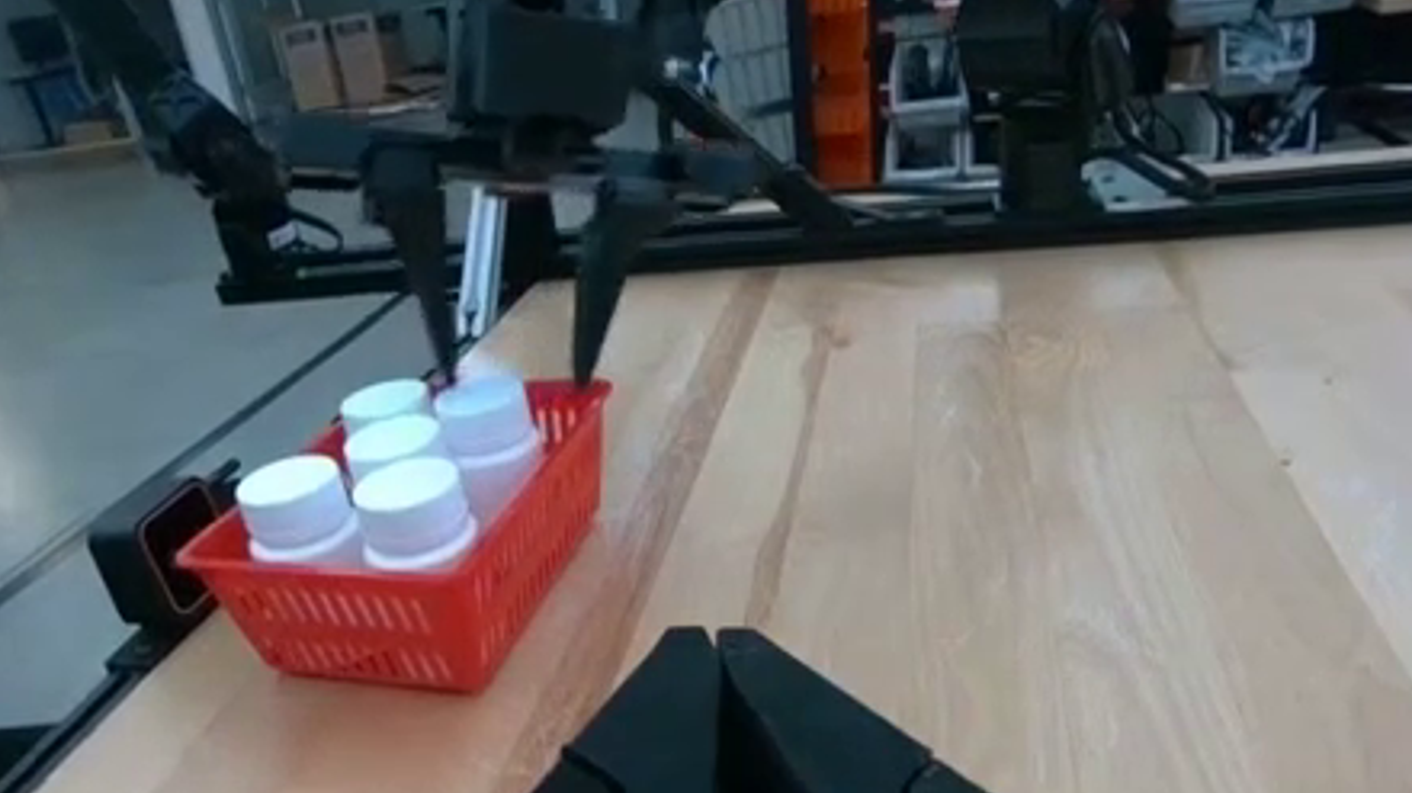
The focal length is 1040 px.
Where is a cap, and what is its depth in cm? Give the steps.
Pixel: (412, 505)
Edges: (360, 523), (461, 491)
Apparent size = sqrt((461 - 360)**2 + (523 - 491)**2) = 106 px
Physical size ~ 3.4 cm
Depth = focal length * physical size / apparent size = 1040 * 3.4 / 106 = 33.4 cm
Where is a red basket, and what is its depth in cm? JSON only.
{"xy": [418, 630], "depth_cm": 34.1}
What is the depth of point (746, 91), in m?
2.97
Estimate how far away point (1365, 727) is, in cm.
28.0
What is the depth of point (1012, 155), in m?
0.67
